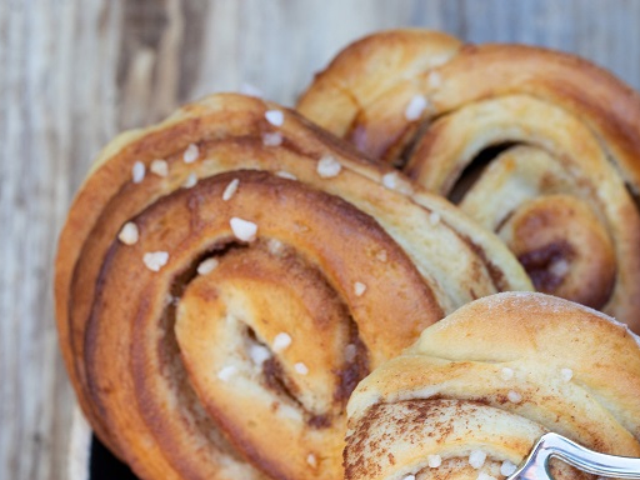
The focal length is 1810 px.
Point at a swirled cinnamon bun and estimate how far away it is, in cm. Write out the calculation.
Position in the image: (248, 298)
Endpoints: (93, 426), (394, 178)
Apparent span = √((394 - 93)² + (426 - 178)²) = 390 px
True span ≈ 9.0 cm
Distance = focal length · true span / apparent span = 1810 · 9.0 / 390 = 41.8 cm
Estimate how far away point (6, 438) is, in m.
0.510
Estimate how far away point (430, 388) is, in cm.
37.8
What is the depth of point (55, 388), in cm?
51.0
